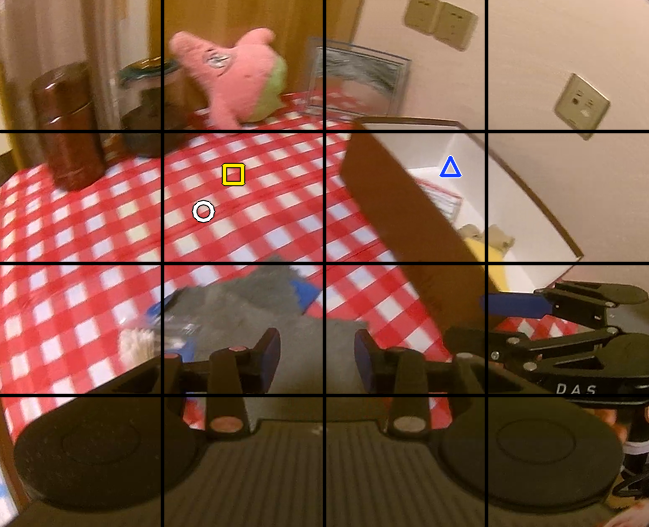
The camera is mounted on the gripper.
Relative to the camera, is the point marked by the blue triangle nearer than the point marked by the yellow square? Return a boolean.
false

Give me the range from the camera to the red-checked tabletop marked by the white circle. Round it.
16 in or so.

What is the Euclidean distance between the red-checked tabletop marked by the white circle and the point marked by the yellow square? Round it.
About 4 in.

